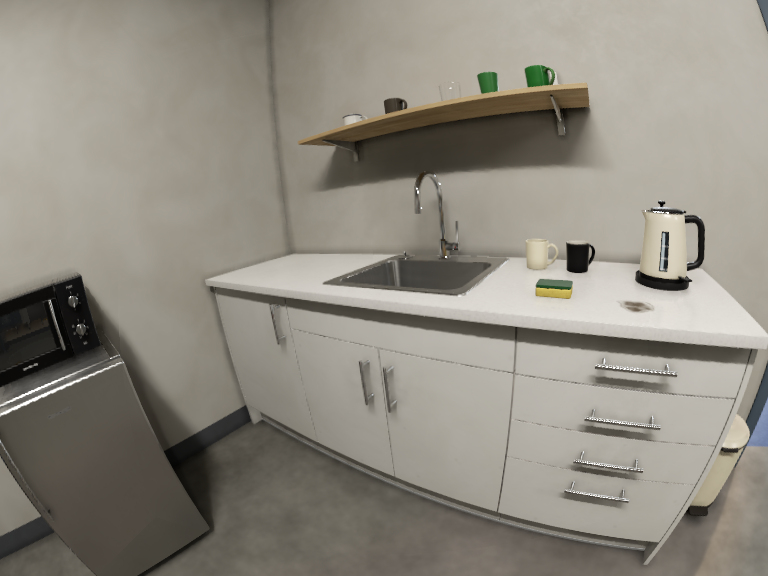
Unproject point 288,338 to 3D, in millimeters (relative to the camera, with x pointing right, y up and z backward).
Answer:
(-384, -203, -1316)

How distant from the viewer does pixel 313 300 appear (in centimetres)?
109.5

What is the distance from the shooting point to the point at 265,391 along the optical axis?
1587 millimetres

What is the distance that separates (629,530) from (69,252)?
7.628ft

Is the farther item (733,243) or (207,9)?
(207,9)

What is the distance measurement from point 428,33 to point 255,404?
204.9 cm

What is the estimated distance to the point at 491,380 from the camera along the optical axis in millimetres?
840

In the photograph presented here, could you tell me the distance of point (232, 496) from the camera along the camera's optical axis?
1.26 meters

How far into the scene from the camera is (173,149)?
136.1cm

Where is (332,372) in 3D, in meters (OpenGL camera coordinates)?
(-0.190, -0.311, -1.212)

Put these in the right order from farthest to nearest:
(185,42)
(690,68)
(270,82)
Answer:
(270,82), (185,42), (690,68)

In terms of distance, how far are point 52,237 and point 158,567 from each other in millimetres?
1421

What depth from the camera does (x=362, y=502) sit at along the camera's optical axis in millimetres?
1235

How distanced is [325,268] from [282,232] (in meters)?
0.70

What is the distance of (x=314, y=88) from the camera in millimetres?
1607

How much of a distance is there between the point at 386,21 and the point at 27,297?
1833 millimetres

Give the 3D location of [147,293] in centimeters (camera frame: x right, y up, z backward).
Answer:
(-112.2, -2.6, -133.7)

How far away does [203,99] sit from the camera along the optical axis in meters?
1.44

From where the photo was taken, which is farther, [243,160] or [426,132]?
[243,160]

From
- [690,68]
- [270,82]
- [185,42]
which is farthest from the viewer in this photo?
[270,82]

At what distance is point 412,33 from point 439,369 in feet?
4.59

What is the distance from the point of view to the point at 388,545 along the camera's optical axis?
1008mm

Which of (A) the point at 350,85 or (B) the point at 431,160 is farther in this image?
(A) the point at 350,85
